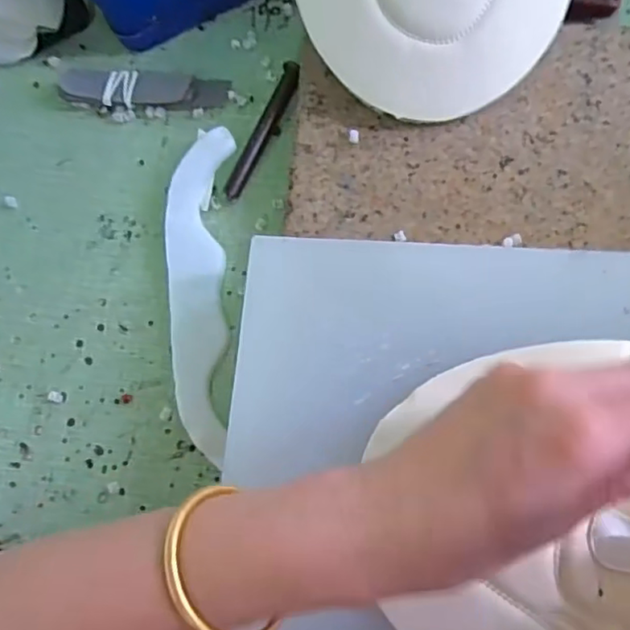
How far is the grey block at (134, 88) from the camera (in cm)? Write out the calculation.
Edges: (58, 88), (229, 93)
True span ≈ 10.4 cm
Span in pixels = √((229 - 58)² + (93 - 88)²) = 171 px
Focal length ≈ 570 px
Distance from the camera = focal length · true span / span in pixels = 570 · 10.4 / 171 = 34.7 cm
